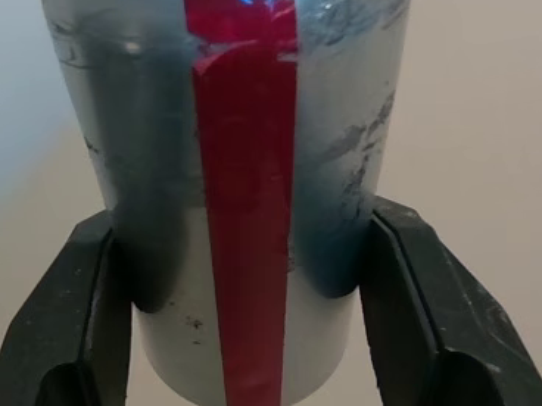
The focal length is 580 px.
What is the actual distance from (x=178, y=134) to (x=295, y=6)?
0.080ft

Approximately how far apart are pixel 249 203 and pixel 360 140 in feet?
0.068

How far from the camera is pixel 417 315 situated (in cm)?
9.7

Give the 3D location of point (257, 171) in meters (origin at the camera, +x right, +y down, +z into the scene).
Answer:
(-0.002, -0.005, 0.090)

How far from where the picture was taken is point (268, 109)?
0.083 meters

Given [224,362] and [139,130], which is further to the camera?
[224,362]

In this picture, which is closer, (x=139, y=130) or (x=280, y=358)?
(x=139, y=130)

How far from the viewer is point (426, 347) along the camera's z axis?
0.304 ft

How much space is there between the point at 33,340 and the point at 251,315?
0.042 meters

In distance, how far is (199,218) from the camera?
0.317 feet

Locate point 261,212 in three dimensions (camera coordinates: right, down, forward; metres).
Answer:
(-0.002, 0.002, 0.097)

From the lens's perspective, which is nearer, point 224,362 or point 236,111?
point 236,111

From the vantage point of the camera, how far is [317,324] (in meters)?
0.123

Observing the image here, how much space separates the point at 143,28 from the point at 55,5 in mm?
16

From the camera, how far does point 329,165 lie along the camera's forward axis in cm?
9.6

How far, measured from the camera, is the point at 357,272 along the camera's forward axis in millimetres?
126

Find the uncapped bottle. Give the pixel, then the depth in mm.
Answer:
[230,137], 85 mm

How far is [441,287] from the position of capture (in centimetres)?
10.1
